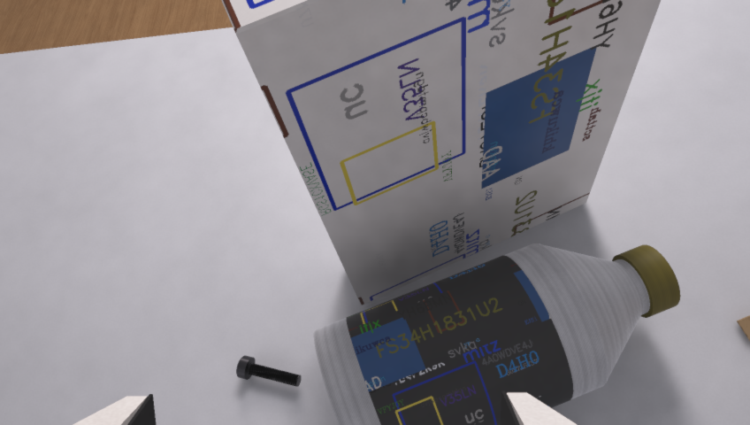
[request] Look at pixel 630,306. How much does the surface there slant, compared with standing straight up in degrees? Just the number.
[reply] 41
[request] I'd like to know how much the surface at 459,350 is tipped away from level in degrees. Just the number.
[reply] 9
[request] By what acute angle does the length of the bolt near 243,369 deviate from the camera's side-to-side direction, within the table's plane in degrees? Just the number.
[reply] 15
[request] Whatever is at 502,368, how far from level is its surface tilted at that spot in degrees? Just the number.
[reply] 31
